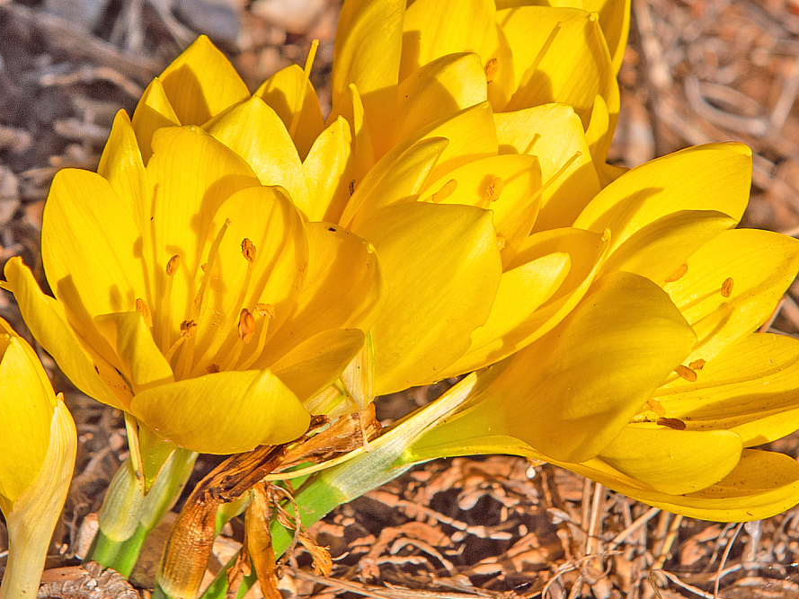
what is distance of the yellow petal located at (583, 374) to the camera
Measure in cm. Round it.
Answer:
approximately 20 centimeters
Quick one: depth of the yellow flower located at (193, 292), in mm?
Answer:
approximately 221 millimeters
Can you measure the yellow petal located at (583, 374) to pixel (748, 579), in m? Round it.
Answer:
approximately 0.11 meters
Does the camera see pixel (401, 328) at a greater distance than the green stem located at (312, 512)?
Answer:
nope
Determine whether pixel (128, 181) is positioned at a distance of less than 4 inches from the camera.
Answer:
nope
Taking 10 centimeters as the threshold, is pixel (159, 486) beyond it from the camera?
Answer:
yep
